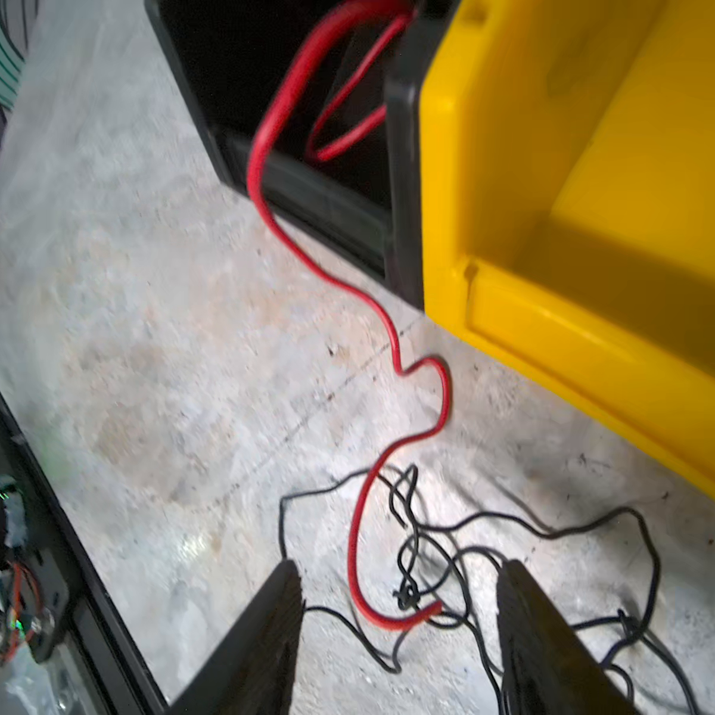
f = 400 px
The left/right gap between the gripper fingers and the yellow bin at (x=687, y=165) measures 9 cm right.
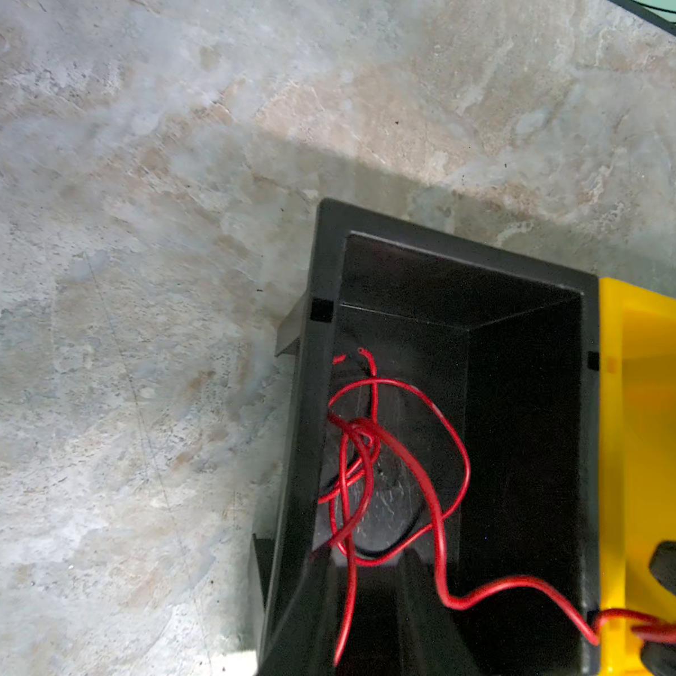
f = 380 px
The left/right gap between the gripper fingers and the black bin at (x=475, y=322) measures 6 cm right.
